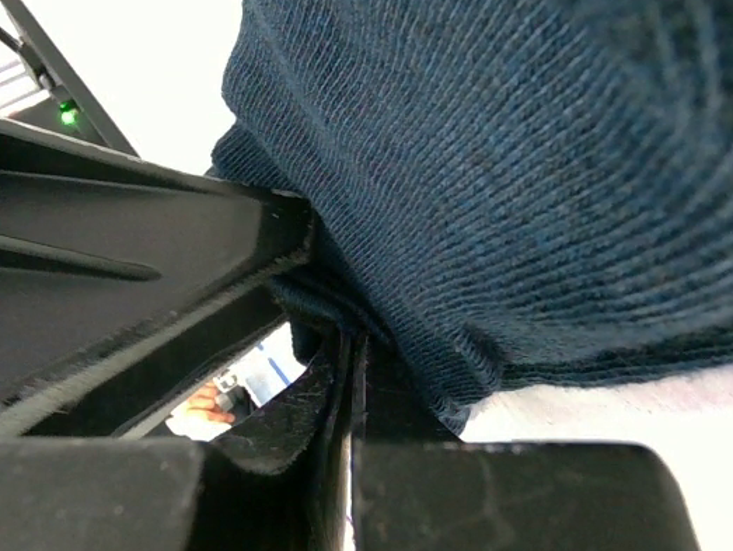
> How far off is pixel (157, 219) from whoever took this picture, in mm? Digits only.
114
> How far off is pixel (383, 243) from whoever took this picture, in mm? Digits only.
106
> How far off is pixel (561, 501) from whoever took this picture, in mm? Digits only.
31
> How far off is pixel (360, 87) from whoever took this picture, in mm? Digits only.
87
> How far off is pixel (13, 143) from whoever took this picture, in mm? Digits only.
107
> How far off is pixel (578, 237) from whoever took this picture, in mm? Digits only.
69
